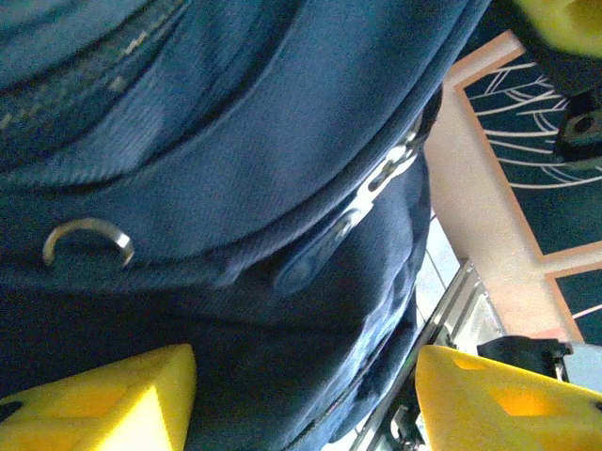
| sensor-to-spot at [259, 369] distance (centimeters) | 9 |
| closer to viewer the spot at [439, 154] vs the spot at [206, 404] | spot at [206, 404] |
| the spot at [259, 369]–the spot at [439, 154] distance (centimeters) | 64 |
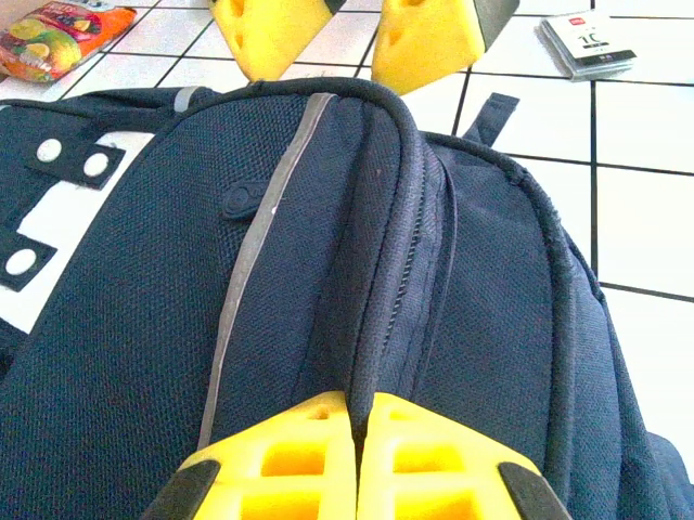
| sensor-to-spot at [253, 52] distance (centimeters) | 17 |
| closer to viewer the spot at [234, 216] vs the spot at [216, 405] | spot at [216, 405] |
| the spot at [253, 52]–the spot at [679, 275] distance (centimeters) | 26 |
